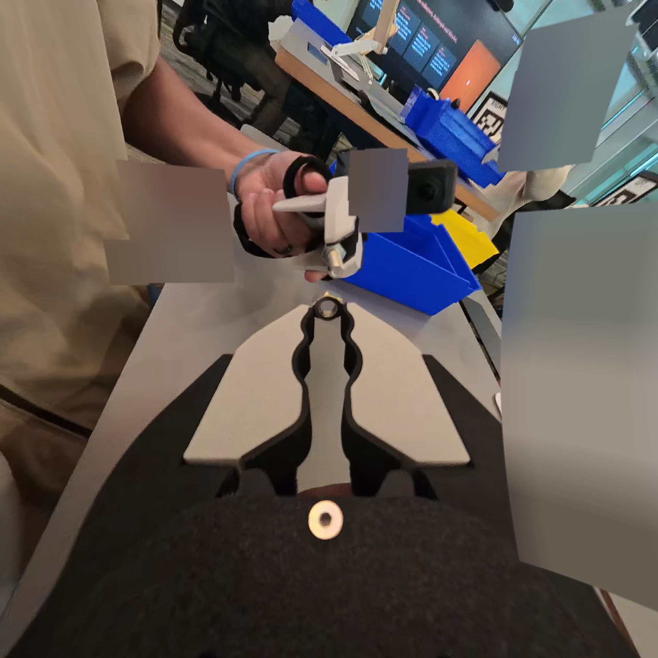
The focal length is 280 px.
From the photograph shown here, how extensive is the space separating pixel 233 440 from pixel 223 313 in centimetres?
25.4

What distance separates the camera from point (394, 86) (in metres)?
3.083

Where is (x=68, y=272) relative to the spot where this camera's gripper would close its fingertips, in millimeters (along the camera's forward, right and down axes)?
(72, -203, -34)

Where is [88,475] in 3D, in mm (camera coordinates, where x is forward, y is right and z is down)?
(175, -152, 93)

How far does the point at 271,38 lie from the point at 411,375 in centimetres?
422.0

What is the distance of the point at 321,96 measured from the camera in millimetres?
627

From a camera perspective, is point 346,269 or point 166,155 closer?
point 346,269

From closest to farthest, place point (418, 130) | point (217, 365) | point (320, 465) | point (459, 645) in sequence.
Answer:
point (459, 645) → point (217, 365) → point (320, 465) → point (418, 130)

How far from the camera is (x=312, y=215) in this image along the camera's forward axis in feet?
0.756

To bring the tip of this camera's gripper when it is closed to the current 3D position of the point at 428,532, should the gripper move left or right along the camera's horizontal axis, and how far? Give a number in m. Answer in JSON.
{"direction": "right", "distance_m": 0.018}

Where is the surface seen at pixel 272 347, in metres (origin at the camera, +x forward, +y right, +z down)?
(0.098, -0.020, 0.007)

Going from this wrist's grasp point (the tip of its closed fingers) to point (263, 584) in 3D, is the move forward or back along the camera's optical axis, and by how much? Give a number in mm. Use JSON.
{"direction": "back", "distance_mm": 102}

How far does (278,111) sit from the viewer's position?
187.0cm

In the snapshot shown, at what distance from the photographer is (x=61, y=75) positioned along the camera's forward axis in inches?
7.04

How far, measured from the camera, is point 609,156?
464.7cm

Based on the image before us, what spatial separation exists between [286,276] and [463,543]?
0.371 meters

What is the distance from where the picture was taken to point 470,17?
275.6 centimetres

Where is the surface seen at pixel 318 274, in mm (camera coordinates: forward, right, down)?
(218, -8, -43)

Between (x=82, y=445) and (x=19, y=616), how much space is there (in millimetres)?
123

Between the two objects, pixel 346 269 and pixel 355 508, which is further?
pixel 346 269

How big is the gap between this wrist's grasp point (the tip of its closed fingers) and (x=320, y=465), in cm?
17.8

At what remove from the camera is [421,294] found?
19.52 inches

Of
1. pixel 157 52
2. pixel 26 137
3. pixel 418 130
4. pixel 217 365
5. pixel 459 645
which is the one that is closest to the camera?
pixel 459 645

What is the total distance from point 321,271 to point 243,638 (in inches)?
7.74

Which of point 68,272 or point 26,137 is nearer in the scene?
point 26,137

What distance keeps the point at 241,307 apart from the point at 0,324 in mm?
179

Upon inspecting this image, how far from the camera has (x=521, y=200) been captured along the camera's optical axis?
1171mm
